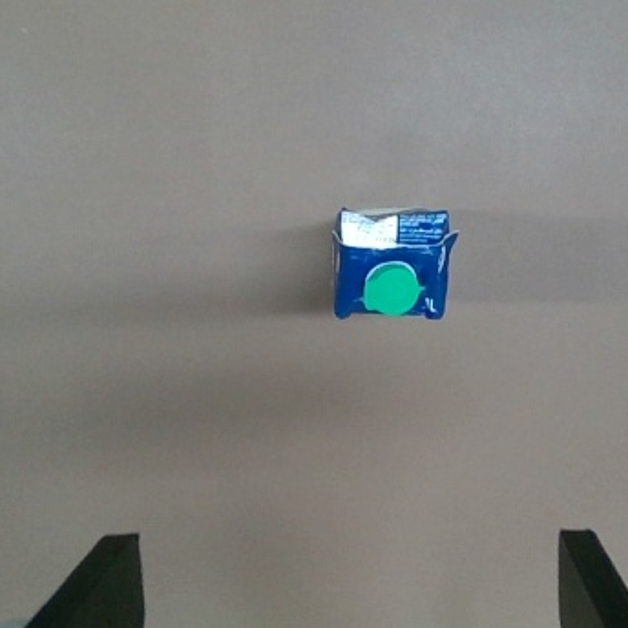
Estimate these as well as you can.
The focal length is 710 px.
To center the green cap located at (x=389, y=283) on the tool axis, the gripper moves 0.9 cm right and 3.0 cm up.
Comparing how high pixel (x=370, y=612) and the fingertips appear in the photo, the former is lower.
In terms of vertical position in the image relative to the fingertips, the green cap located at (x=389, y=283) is further up.
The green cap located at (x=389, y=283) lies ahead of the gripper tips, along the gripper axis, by 26.7 cm.
